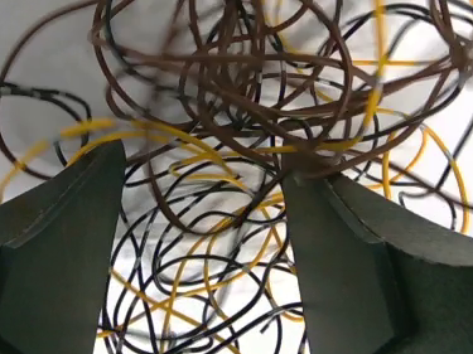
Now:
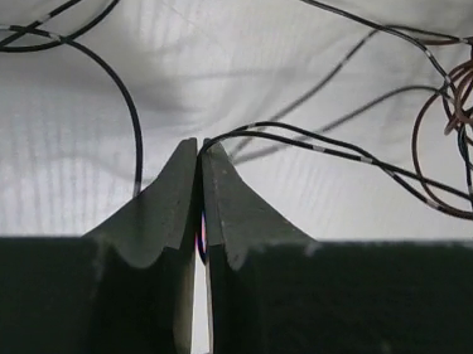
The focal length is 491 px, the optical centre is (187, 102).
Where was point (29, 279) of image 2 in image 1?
on the gripper
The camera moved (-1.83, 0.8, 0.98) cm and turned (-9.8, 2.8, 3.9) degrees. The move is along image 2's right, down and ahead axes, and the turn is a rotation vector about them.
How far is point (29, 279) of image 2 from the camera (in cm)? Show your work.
Same point in image 1: it moves with the camera, so can't triangulate
Estimated depth: about 3.1 cm
